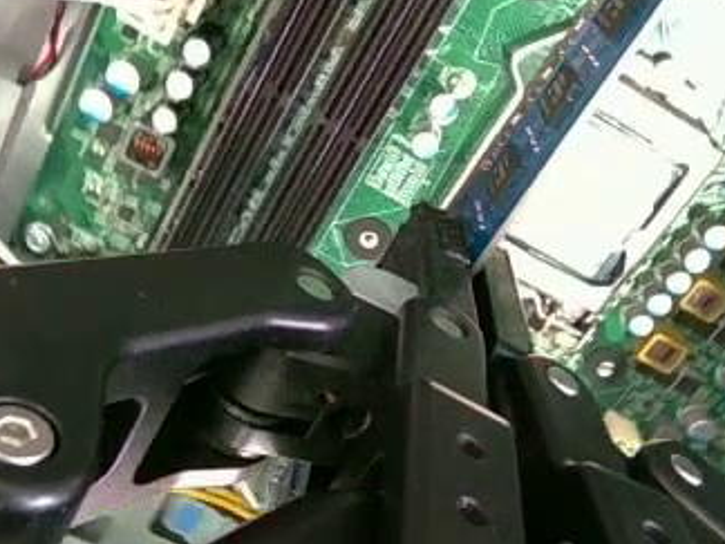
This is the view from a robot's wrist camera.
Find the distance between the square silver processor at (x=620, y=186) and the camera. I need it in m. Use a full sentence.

Relative to the camera, the square silver processor at (x=620, y=186) sits at a depth of 0.214 metres.

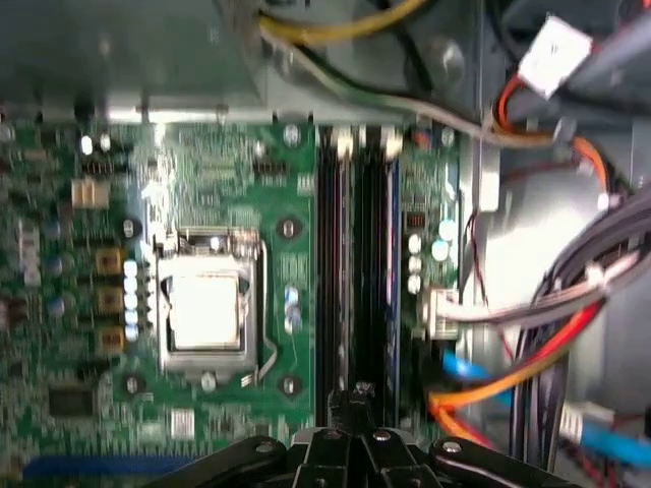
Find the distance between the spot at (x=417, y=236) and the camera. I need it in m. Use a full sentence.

Relative to the camera, the spot at (x=417, y=236) sits at a depth of 0.185 metres.

